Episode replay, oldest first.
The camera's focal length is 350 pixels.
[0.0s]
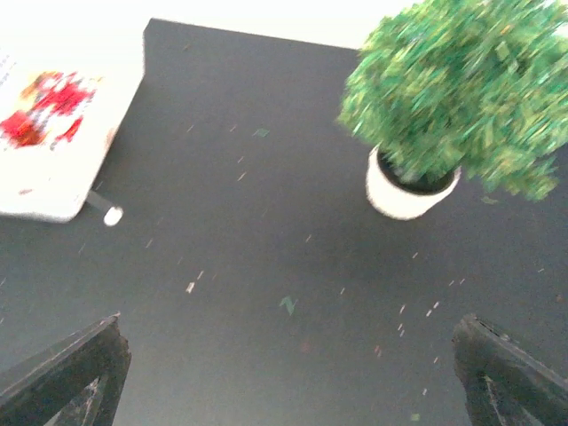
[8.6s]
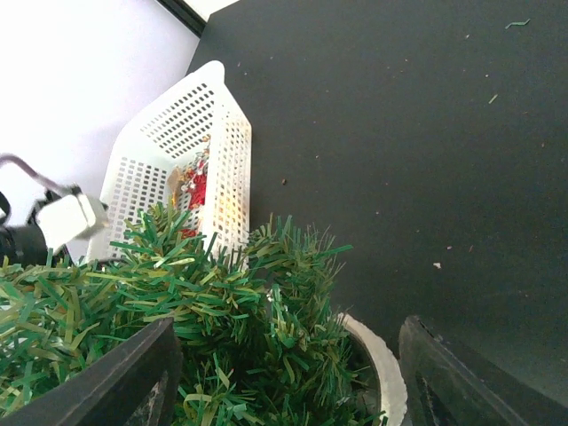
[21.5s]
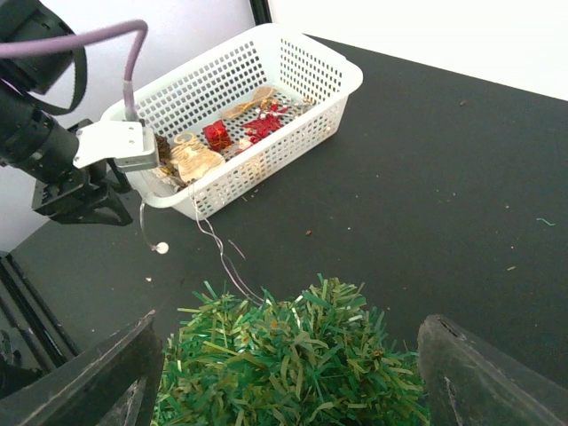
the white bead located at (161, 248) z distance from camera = 51 cm
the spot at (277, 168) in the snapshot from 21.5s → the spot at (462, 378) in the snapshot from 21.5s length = 47 cm
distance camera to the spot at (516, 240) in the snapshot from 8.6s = 27 cm
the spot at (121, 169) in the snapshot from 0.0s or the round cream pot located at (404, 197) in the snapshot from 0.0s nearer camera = The round cream pot located at (404, 197) in the snapshot from 0.0s
